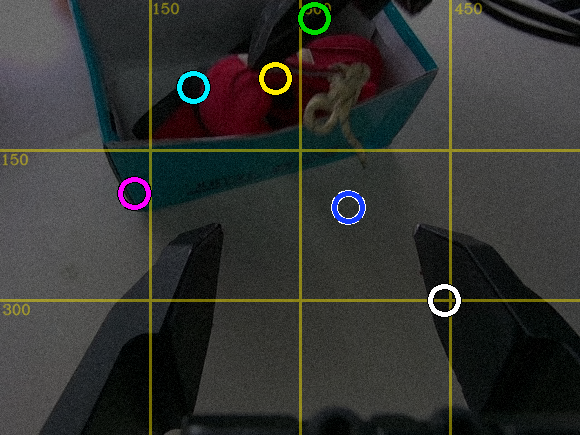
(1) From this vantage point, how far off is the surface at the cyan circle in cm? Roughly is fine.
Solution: 23 centimeters
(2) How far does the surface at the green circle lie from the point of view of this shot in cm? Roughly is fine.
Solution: 18 centimeters
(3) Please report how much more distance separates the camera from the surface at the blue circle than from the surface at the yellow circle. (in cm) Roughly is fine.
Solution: 5 centimeters
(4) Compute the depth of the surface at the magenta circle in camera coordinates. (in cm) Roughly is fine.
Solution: 21 centimeters
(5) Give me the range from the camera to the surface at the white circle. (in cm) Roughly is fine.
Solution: 9 centimeters
